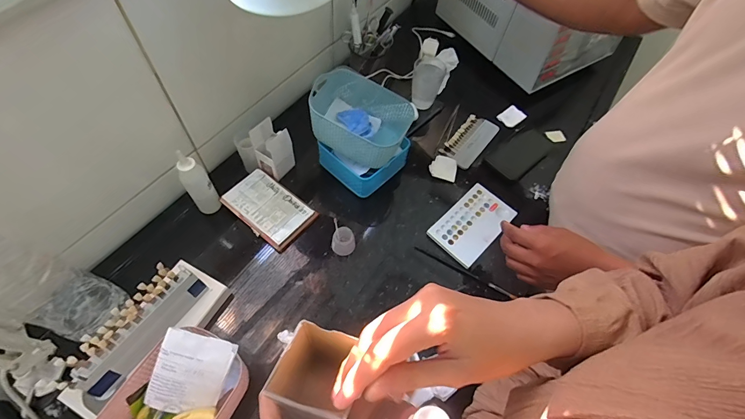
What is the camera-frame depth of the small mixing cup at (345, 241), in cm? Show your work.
Opposite edges: (342, 226), (342, 256)
Actual size across the view ~ 5.0 cm
Size in the image = 256 - 226 = 30 px
Focal length ~ 360 px
Depth = focal length * actual size / size in the image = 360 * 5.0 / 30 = 60.0 cm
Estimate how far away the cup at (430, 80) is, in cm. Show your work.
Opposite edges: (431, 57), (424, 110)
Actual size across the view ~ 11.4 cm
Size in the image = sqrt((431 - 424)**2 + (110 - 57)**2) = 53 px
Depth = focal length * actual size / size in the image = 360 * 11.4 / 53 = 77.4 cm
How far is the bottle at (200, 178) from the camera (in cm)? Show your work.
Opposite edges: (178, 150), (213, 213)
Actual size across the view ~ 12.0 cm
Size in the image = sqrt((213 - 178)**2 + (213 - 150)**2) = 72 px
Depth = focal length * actual size / size in the image = 360 * 12.0 / 72 = 60.0 cm
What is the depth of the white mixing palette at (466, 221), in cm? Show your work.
Opposite edges: (495, 196), (445, 251)
Actual size across the view ~ 13.6 cm
Size in the image = sqrt((495 - 445)**2 + (251 - 196)**2) = 74 px
Depth = focal length * actual size / size in the image = 360 * 13.6 / 74 = 66.2 cm
